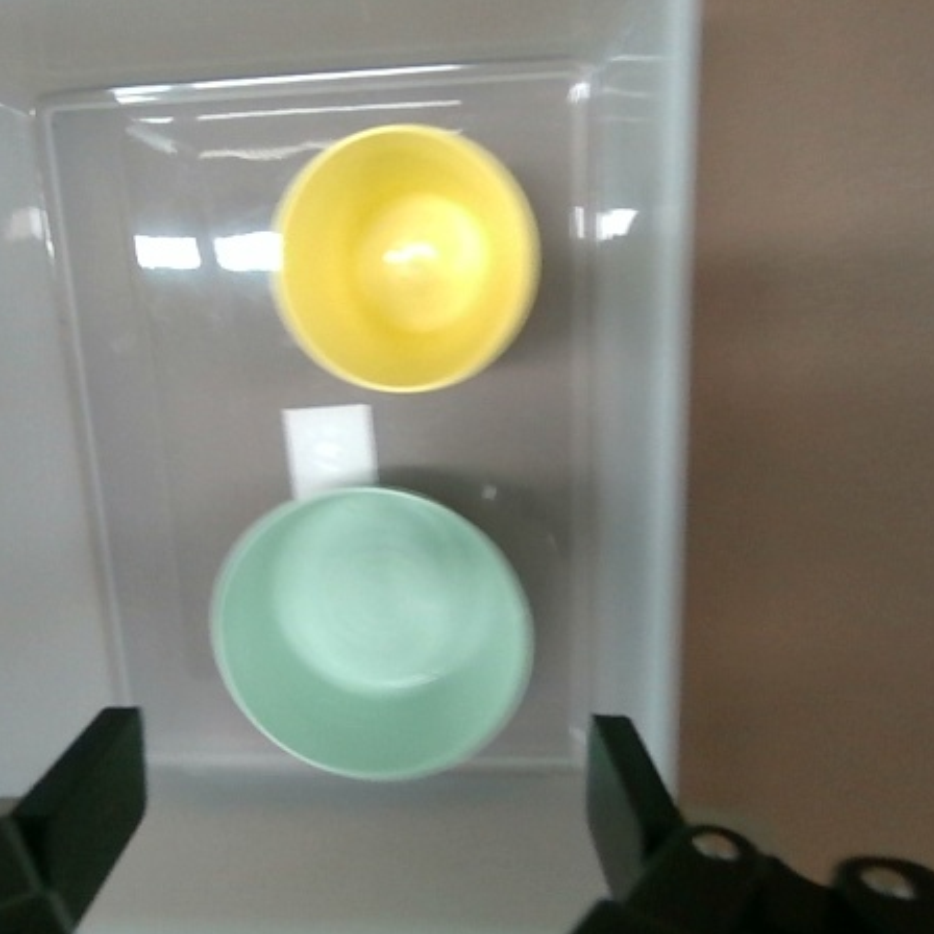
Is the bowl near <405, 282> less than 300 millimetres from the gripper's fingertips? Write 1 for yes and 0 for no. 1
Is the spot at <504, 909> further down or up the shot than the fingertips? down
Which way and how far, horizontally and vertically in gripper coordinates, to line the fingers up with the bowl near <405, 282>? 5 millimetres right / 118 millimetres up
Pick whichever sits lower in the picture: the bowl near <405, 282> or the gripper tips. the gripper tips
